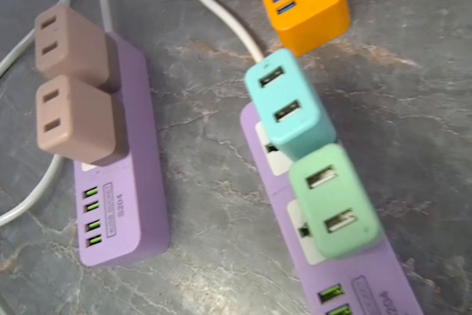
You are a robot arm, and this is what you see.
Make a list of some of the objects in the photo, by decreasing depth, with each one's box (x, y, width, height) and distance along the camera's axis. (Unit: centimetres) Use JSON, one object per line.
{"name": "purple power strip", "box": [74, 34, 96, 233], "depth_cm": 21.8}
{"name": "pink plug adapter", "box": [34, 5, 86, 88], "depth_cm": 20.4}
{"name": "pink plug adapter", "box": [36, 75, 92, 91], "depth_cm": 19.3}
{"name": "turquoise plug adapter", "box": [245, 49, 91, 112], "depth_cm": 14.6}
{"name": "green plug adapter", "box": [289, 143, 93, 116], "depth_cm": 13.3}

